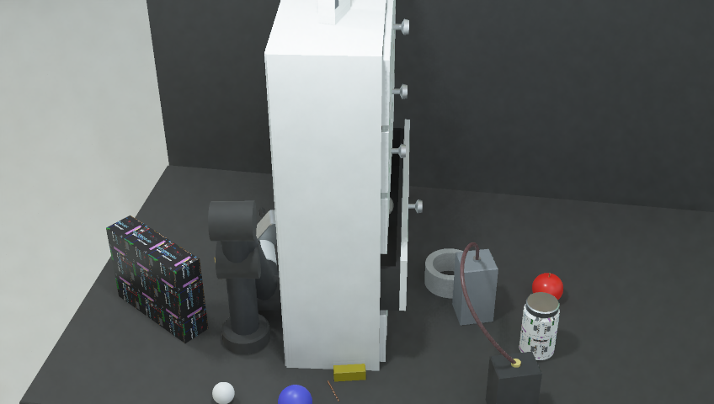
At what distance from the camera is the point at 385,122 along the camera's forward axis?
150.7 cm

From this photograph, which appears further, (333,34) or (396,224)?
(396,224)

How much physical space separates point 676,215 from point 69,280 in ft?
6.028

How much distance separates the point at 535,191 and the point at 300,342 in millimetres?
815

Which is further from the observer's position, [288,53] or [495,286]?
[495,286]

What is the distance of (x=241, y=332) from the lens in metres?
1.820

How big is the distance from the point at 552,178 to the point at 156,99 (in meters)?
2.189

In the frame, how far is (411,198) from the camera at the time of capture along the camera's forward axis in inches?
89.42

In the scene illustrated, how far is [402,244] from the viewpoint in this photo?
1.697 m

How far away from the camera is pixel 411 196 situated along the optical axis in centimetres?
227.7

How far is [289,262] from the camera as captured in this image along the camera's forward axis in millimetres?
1658

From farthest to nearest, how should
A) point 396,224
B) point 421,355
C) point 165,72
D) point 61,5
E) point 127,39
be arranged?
point 61,5 → point 127,39 → point 165,72 → point 396,224 → point 421,355

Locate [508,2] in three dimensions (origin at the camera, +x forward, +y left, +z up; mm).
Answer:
(2052, -325, 430)

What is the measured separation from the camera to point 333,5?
1506 mm

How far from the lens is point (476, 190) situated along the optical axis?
233.3 centimetres

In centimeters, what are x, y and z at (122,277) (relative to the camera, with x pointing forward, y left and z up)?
(192.4, 47.3, -15.2)

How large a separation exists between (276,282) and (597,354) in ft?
2.078
